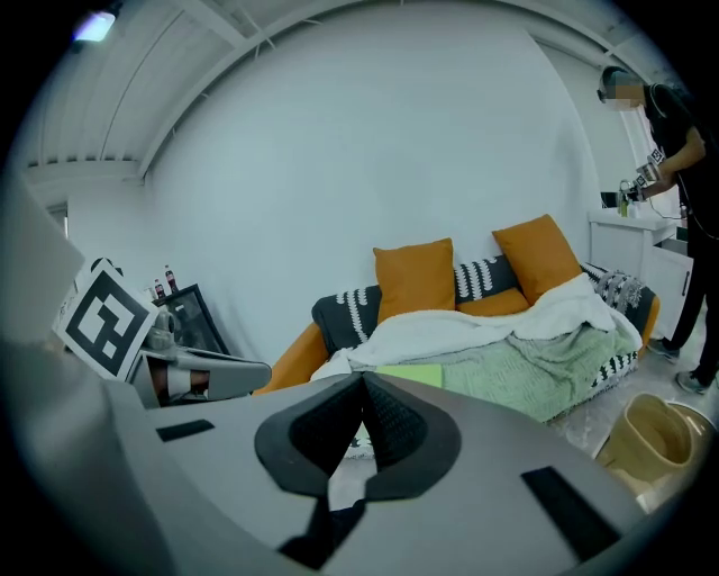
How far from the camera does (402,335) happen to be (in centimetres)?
66.6

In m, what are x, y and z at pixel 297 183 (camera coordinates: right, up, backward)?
(-0.375, 0.604, -0.851)

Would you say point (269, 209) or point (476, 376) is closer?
point (476, 376)

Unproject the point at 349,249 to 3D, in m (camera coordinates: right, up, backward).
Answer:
(-0.069, 0.220, -0.917)

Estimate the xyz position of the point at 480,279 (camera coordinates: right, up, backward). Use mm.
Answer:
(600, 49, -766)

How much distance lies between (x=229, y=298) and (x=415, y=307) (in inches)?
57.37

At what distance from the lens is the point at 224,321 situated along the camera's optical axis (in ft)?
4.415

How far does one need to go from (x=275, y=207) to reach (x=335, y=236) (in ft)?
1.423

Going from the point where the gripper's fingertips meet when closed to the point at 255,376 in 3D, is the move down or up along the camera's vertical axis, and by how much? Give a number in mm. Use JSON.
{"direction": "down", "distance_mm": 34}

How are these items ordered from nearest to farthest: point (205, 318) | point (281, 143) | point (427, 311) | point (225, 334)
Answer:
point (427, 311)
point (281, 143)
point (205, 318)
point (225, 334)

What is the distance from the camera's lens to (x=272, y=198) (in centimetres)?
90.2

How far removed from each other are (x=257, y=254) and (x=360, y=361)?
95.5 cm

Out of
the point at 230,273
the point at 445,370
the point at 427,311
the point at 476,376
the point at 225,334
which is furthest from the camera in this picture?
the point at 225,334

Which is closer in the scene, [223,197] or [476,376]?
[476,376]

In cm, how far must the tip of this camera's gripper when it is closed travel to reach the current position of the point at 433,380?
53.8

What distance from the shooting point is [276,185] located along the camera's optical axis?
870 mm

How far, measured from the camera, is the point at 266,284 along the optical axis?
1.098 m

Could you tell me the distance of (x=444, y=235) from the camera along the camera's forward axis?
2.642 feet

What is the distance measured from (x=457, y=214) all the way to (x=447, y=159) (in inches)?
11.45

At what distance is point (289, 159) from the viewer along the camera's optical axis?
80.7cm

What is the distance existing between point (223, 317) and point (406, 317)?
1644mm

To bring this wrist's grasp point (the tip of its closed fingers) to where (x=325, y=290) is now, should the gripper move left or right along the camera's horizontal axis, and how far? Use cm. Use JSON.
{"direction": "left", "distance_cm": 22.0}

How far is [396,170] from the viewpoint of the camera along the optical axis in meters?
0.750

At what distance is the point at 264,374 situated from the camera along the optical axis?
0.152 metres

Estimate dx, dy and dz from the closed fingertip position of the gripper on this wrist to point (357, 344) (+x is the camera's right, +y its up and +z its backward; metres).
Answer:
(-0.020, -0.267, -0.844)

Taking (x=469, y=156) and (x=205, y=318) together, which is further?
(x=205, y=318)

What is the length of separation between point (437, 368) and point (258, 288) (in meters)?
1.208
